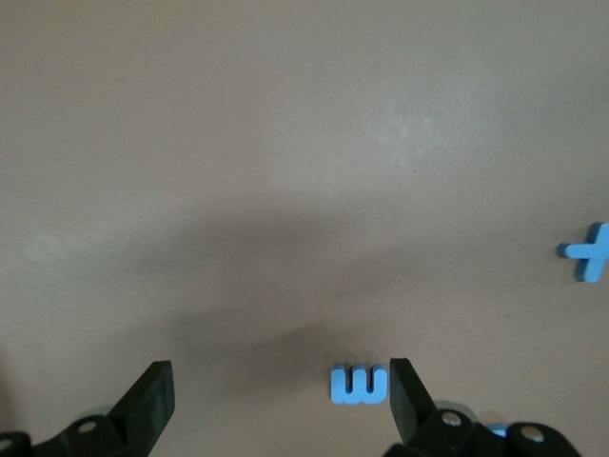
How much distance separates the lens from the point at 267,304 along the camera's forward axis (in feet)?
0.820

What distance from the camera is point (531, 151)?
0.766ft

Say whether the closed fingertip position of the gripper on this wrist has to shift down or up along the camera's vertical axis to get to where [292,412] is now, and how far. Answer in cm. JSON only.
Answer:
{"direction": "down", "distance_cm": 7.0}

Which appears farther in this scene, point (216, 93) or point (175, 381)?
point (175, 381)

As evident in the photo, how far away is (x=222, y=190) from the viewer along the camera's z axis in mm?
241

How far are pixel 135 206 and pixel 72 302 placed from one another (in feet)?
0.270

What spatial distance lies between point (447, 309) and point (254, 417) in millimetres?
155

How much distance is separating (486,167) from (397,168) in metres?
0.057

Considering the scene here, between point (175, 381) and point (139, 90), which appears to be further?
point (175, 381)

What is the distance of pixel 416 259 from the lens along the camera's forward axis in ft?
0.800

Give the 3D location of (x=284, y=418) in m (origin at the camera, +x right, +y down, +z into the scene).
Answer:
(-0.015, 0.134, 0.260)

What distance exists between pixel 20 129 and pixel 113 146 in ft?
0.206

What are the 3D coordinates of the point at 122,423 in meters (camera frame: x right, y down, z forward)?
(-0.056, 0.059, 0.112)

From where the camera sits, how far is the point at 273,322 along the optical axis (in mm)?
252

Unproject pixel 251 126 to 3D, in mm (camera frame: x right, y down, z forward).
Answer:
(-35, -67, 236)

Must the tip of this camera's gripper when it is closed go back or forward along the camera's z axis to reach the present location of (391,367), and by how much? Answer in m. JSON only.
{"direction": "back", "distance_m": 0.022}

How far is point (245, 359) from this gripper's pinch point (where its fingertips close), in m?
0.101

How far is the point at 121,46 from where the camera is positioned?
0.232m

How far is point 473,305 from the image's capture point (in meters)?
0.247

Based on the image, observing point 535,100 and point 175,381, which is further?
point 175,381

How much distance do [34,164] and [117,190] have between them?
5.8 centimetres

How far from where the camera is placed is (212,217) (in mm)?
244

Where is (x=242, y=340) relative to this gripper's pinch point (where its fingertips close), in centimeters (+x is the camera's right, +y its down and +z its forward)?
(-3.4, 1.6, 9.0)

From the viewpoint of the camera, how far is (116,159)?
24.0 centimetres

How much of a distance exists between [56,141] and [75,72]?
1.81 inches
